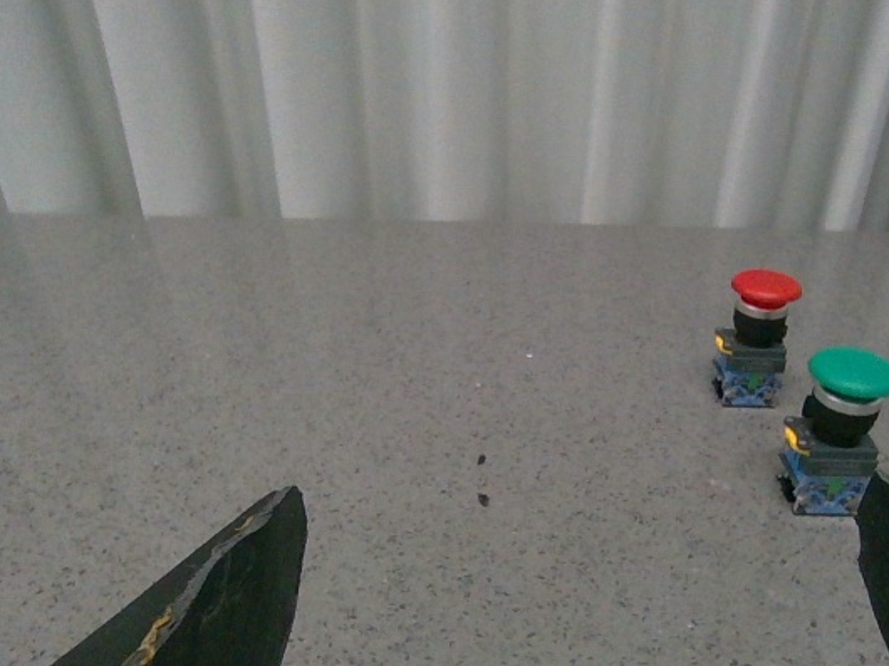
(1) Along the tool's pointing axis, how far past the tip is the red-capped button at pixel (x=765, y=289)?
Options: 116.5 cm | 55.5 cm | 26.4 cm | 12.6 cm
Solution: 26.4 cm
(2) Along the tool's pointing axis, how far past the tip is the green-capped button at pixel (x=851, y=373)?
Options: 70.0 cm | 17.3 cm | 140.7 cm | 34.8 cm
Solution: 17.3 cm
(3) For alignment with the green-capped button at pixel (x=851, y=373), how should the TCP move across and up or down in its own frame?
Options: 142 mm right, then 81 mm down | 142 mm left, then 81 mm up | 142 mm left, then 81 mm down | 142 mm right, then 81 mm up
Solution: 142 mm right, then 81 mm down
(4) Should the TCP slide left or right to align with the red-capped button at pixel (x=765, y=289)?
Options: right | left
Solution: right
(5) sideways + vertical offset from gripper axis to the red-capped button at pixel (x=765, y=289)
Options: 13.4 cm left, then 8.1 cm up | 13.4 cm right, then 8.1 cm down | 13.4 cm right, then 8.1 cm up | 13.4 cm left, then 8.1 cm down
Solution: 13.4 cm right, then 8.1 cm down
